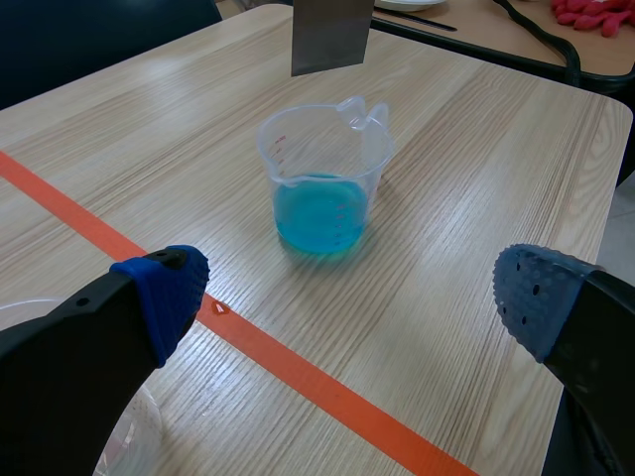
Seen from the camera, point (427, 338) lies at a depth of 26.5 cm.
In this image, the depth of point (78, 224) is roughly 32.4 cm.
The distance from point (427, 338) to point (76, 252) is 27.4 cm.
The estimated depth of point (517, 58) from the camera is 56.1 cm.
The distance between the lens and point (76, 252) is 30.4 cm.
The camera sees point (586, 241) at a depth of 33.0 cm.
Point (276, 400) sits 23.5 cm from the camera.
Point (173, 119) has a depth from the camera of 43.4 cm.
